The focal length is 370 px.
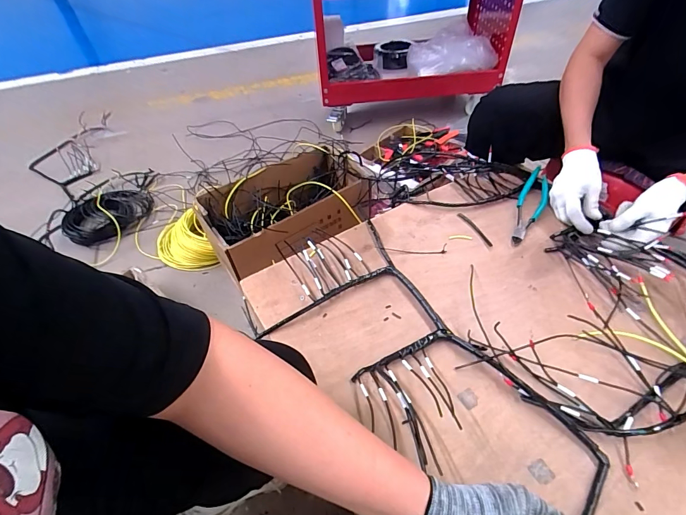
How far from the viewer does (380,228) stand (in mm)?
701

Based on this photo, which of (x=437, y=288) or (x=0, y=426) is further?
(x=437, y=288)

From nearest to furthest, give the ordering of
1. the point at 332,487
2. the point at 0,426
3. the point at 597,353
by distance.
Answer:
1. the point at 0,426
2. the point at 332,487
3. the point at 597,353

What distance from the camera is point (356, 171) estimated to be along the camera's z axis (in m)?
0.928

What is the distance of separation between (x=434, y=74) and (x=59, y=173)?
143.2 centimetres

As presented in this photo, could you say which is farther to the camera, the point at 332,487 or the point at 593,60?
the point at 593,60

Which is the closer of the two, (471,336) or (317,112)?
(471,336)

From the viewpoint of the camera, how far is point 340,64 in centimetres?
133.1

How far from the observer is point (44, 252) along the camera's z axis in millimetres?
235

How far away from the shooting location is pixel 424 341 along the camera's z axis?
53.0cm

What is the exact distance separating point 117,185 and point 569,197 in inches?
52.50

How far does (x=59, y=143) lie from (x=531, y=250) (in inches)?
65.84

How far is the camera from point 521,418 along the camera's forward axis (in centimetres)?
46.9

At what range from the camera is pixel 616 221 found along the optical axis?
2.076 feet

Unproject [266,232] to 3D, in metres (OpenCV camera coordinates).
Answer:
(-0.164, -0.053, 0.791)

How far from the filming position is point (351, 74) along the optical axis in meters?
1.334

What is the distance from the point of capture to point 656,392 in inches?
18.39

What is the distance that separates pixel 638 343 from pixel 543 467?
0.760ft

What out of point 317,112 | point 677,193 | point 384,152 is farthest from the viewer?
point 317,112

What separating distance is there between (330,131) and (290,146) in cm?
20.2

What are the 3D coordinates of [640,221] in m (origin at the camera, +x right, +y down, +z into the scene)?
(0.496, -0.060, 0.613)

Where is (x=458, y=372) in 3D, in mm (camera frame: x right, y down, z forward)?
(162, 161, 514)

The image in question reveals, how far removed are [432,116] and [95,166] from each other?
1352mm
